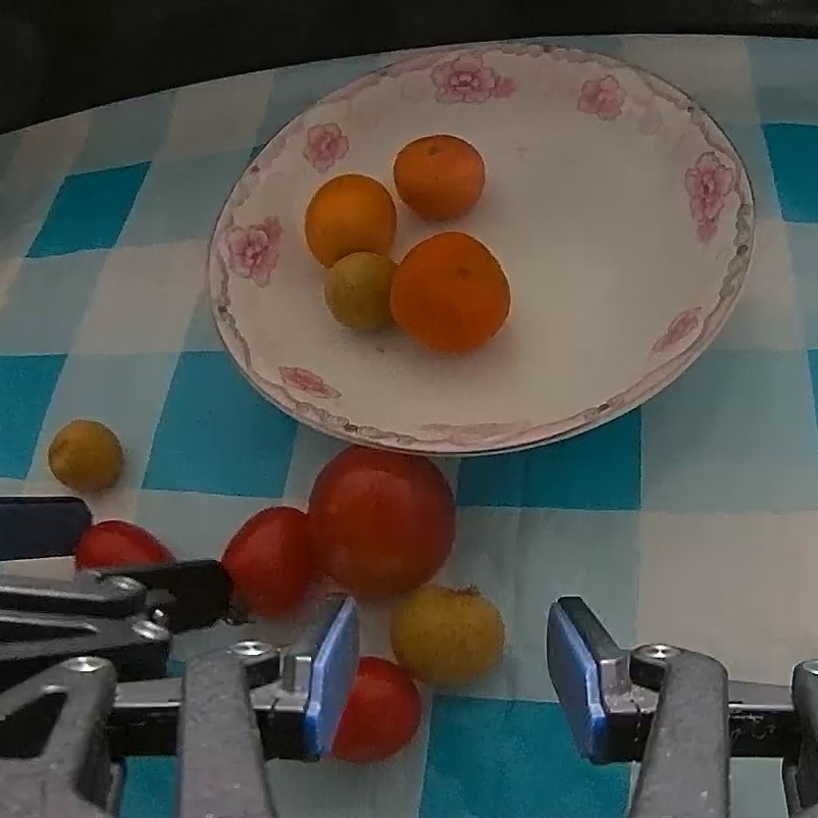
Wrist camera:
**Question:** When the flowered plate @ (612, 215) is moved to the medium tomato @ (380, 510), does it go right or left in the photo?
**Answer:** left

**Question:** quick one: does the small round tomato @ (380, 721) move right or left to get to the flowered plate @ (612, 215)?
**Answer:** right

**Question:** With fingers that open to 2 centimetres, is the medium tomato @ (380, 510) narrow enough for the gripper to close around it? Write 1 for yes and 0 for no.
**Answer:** 0

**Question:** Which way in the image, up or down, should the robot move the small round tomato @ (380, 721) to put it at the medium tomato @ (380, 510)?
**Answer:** up

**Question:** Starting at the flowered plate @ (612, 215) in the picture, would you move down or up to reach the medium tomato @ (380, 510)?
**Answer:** down

